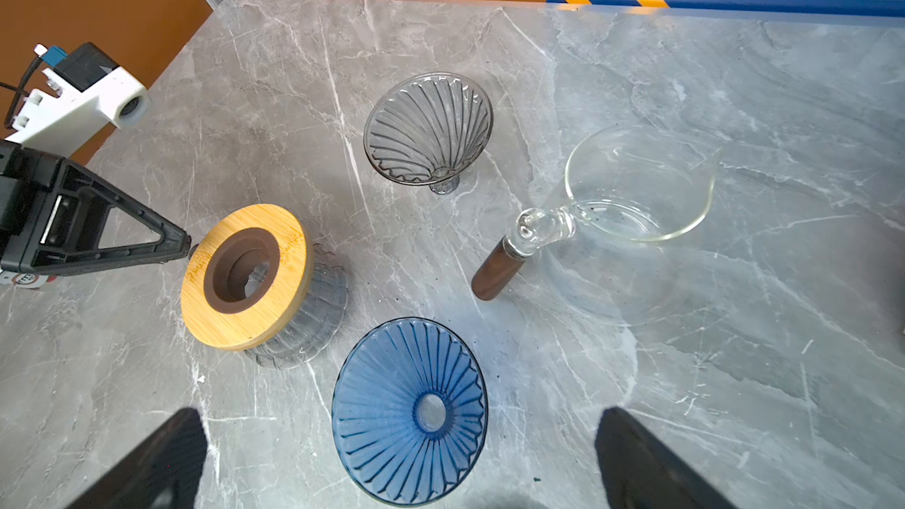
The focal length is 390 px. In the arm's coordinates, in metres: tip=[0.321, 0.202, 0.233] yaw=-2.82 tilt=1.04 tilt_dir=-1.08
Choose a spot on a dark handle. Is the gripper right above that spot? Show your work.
Dark handle: at (501, 264)
Where the gripper would land: (476, 445)
Offset right in the picture ~ 0.027 m
Offset up in the picture ~ 0.097 m
Picture right, in the arm's axes = (cos(yaw), sin(yaw)) = (cos(-2.82), sin(-2.82)) = (-0.949, -0.316)
Picture up, in the arm's axes = (-sin(yaw), cos(yaw)) = (0.316, -0.949)
Move = offset right * picture right + offset up * picture up = 0.027 * (-0.949, -0.316) + 0.097 * (0.316, -0.949) = (0.005, -0.101) m
New position = tip + move = (0.321, 0.202) + (0.005, -0.101) = (0.326, 0.101) m
Distance to move = sqrt(0.005**2 + (-0.101)**2) = 0.101 m
Lined up (within 0.02 m)? 0.101 >= 0.02, so no
